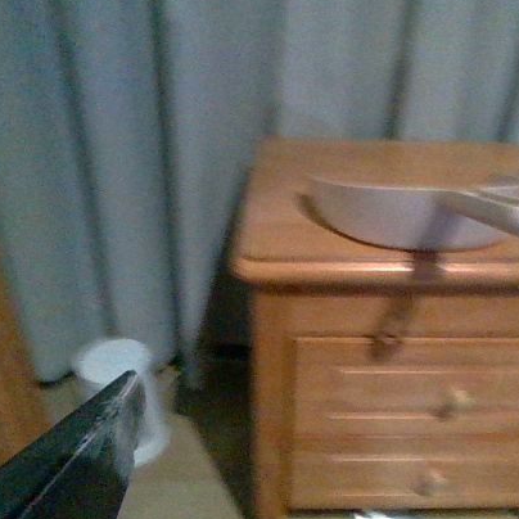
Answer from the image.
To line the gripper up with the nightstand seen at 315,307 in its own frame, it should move 0.2 in to the right and 7.7 in down.
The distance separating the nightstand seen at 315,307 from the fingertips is 15.4 in.
